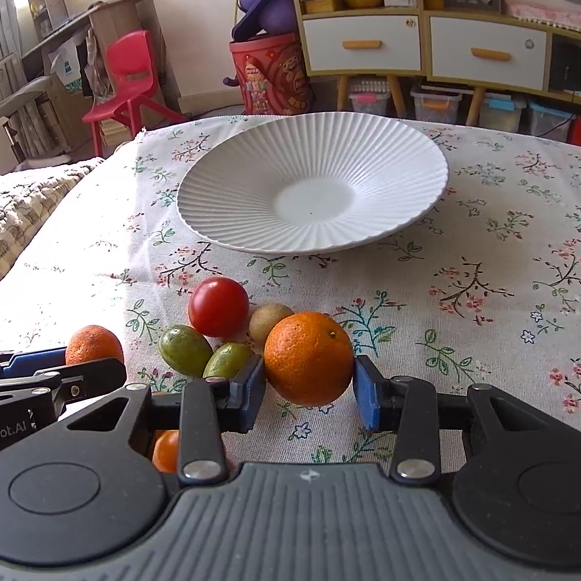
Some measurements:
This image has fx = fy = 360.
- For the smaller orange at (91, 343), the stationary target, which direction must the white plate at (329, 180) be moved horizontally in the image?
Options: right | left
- left
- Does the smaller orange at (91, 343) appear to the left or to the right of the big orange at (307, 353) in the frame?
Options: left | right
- left
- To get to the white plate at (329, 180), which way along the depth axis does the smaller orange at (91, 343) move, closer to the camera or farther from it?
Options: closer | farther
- farther
